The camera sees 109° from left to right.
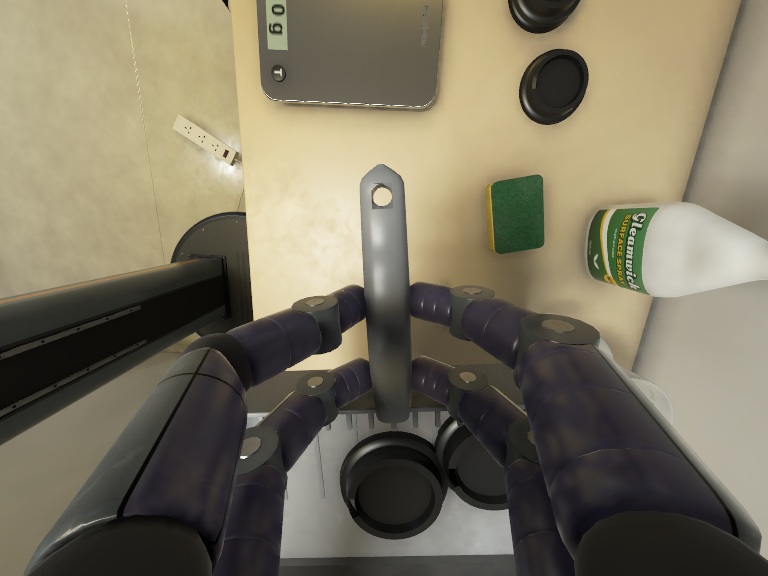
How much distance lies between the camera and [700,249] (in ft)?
0.839

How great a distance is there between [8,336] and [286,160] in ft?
1.864

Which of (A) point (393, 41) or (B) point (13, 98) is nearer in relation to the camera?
(A) point (393, 41)

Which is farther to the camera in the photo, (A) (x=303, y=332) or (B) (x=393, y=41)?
(B) (x=393, y=41)

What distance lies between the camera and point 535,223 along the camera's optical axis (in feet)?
1.197

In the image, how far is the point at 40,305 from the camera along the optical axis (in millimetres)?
516

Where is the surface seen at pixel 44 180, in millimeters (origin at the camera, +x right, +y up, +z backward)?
(-1549, 490, -1257)

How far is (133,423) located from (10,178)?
2.113 m

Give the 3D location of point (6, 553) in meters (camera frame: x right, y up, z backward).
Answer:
(-0.770, -0.541, -0.562)

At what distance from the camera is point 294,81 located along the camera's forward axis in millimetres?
342

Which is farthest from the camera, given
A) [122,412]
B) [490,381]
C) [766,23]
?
[122,412]

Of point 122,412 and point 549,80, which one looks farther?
point 122,412

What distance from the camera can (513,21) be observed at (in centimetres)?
33.8

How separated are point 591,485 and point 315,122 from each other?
16.97 inches

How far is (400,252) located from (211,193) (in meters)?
1.445

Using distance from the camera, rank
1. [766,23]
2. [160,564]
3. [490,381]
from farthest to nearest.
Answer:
[766,23], [490,381], [160,564]

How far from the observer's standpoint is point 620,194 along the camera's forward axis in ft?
1.260

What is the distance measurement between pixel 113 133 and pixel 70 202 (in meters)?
0.397

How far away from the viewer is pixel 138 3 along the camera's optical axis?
1.087 m

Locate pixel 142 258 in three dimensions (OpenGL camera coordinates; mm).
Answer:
(-1172, 143, -1337)

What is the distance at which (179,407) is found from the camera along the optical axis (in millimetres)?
56

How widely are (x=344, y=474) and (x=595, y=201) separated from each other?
455 mm

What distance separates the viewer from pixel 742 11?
331 mm
